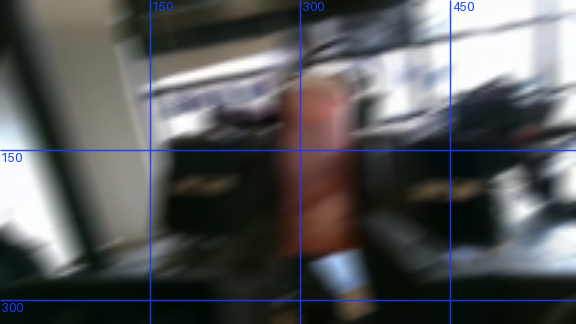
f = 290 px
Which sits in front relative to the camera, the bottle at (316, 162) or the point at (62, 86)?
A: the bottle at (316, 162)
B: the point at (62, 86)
A
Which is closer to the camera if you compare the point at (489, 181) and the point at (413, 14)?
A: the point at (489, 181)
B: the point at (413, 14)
A
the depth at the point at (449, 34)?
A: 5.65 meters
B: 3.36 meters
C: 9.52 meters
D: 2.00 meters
B
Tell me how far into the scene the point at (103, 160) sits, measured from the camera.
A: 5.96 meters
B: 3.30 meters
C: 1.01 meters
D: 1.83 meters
B
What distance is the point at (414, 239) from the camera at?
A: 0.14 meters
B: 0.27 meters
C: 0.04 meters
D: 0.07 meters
D
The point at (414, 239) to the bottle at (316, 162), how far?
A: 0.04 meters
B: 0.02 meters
A
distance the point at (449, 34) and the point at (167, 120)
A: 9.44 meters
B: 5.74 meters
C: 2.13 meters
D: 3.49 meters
D
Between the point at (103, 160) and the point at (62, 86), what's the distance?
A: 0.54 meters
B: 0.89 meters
B
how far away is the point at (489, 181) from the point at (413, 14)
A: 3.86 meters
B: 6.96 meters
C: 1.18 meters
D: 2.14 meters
A
